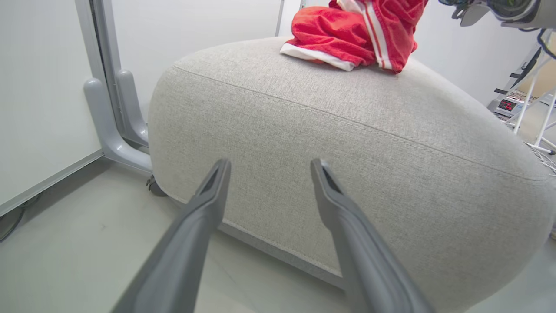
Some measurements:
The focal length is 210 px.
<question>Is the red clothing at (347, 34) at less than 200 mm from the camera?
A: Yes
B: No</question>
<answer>B: No</answer>
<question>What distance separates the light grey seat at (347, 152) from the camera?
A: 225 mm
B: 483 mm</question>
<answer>A: 225 mm</answer>
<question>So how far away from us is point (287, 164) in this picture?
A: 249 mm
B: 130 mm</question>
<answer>A: 249 mm</answer>
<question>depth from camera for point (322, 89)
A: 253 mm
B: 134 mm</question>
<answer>A: 253 mm</answer>
